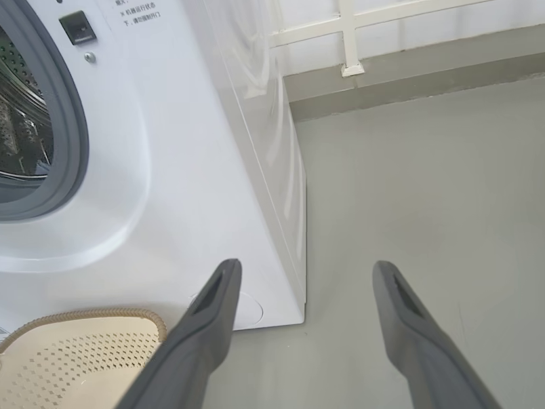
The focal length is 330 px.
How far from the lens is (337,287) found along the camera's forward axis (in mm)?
561

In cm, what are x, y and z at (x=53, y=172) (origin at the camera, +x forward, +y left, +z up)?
(36.5, 23.1, 3.4)

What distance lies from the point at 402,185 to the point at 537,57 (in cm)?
56.8

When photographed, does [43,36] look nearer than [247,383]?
Yes

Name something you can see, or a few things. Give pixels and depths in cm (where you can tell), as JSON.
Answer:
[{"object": "blue-grey rubber ring", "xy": [67, 107]}, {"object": "white railing", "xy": [347, 20], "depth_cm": 89.9}]

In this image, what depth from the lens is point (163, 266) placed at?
43.4cm

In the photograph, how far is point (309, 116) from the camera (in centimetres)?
100.4

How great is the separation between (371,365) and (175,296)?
29.3cm

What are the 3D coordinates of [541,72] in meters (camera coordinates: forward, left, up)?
(0.850, -0.734, 0.364)

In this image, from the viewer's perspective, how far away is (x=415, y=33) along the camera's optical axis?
1.004 metres

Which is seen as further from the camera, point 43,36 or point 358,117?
point 358,117

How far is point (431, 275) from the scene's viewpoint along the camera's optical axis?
1.729ft

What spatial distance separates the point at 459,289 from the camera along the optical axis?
1.626 feet

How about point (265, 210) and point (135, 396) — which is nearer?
point (135, 396)

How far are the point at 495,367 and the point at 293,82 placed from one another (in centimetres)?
92.0

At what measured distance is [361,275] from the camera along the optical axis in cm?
56.6

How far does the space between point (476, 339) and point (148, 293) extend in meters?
0.464

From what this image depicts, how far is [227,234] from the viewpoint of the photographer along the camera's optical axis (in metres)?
0.388
